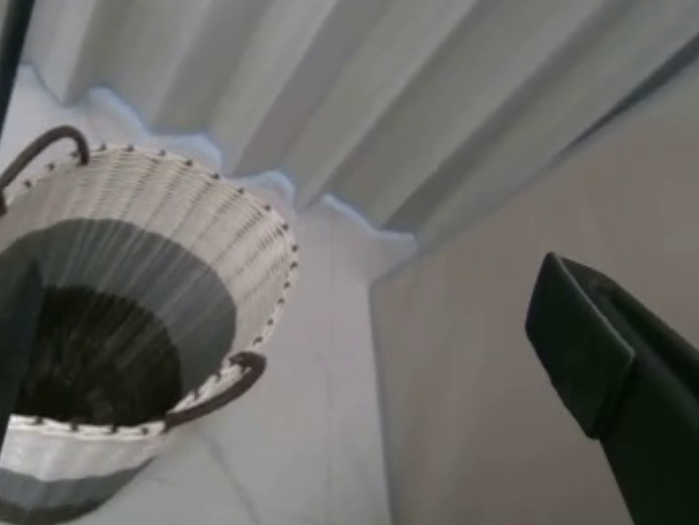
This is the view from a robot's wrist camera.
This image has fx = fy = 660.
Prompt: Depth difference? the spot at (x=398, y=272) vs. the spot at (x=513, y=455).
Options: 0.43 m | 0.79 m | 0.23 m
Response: 0.43 m

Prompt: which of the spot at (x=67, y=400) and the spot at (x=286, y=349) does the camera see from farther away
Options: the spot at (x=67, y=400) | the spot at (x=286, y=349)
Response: the spot at (x=286, y=349)

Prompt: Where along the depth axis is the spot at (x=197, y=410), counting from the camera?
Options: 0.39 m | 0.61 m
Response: 0.61 m

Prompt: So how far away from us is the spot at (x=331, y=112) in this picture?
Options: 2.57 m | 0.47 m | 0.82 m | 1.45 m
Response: 1.45 m

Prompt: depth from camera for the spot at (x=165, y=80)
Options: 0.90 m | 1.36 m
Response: 1.36 m

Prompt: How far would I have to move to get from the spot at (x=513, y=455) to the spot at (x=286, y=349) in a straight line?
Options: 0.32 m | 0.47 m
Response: 0.47 m

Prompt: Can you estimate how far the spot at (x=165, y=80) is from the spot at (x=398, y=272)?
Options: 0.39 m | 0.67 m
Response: 0.67 m

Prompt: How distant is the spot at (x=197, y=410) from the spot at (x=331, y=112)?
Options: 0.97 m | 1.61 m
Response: 0.97 m

